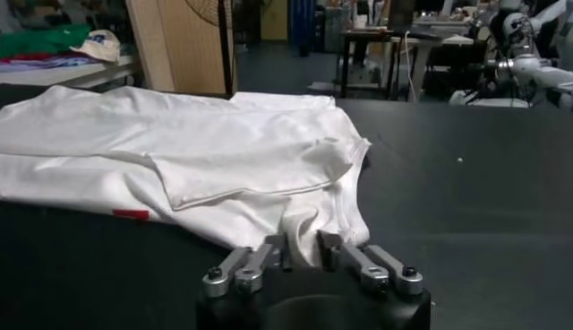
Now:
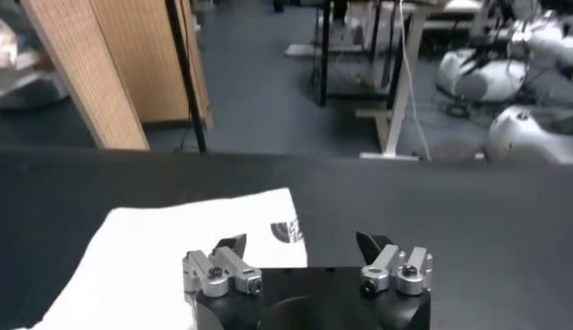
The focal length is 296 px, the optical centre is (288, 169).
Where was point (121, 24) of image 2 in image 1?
[177, 51]
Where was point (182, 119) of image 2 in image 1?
hidden
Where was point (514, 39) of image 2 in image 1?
[501, 64]
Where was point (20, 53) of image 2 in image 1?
[121, 55]
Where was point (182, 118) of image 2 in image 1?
hidden
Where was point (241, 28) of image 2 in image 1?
[269, 68]
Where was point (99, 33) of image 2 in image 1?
[166, 52]
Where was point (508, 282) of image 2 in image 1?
[436, 133]
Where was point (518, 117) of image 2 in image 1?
hidden
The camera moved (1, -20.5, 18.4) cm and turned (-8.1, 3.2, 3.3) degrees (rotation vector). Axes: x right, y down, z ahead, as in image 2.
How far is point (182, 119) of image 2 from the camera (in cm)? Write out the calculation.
Match in image 1: hidden, so can't triangulate
Depth by eye ≈ 185.3 cm
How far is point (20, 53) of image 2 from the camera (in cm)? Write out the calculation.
Match in image 1: (121, 55)
Lens distortion: small
Corrected for the turn = (121, 55) rotated by (8.1, -3.2, -3.3) degrees = (78, 10)
Shift in x = 78 - 20 = 58 px
Pixels from centre = 78 - 288 = -210 px
Depth = (focal length * move right - pixels from centre * move ahead) / shift = (296 * 1 - (-210) * 18.4) / 58 = (296 - (-3864)) / 58 = 4160 / 58 = 71.7 cm
